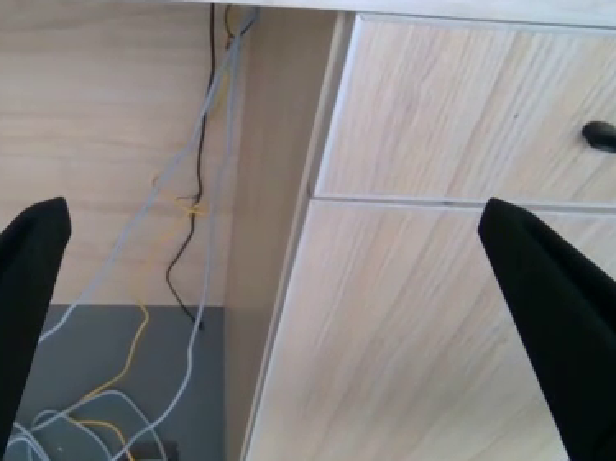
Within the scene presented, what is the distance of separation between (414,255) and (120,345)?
859 mm

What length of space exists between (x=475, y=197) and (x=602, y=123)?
0.090m

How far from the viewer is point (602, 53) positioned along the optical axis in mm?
329

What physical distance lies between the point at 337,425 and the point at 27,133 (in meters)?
0.670

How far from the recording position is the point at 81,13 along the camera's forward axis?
72.7 centimetres

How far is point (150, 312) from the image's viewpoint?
1.172 metres

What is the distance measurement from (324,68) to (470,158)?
12.5 cm

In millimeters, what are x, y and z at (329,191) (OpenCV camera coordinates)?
(14, -26, 388)

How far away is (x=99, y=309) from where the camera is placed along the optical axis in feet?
3.790

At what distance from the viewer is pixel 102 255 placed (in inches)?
42.26

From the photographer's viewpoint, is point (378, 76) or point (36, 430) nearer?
point (378, 76)

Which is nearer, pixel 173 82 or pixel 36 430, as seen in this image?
pixel 173 82

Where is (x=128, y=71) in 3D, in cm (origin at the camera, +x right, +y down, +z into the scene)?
(-27.2, -24.0, 79.5)

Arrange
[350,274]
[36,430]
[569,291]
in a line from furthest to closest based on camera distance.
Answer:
[36,430]
[350,274]
[569,291]

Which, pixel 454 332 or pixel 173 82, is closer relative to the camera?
pixel 454 332

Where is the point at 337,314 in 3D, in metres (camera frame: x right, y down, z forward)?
(0.024, 0.075, 0.479)

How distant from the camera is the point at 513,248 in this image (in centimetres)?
12.4

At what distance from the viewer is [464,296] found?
1.585ft

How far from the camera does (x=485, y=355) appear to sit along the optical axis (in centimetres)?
55.2

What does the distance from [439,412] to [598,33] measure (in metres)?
0.443

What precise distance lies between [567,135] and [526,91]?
0.056m

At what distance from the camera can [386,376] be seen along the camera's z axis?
561 millimetres

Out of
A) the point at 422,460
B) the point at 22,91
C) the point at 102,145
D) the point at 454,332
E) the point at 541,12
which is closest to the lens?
the point at 541,12
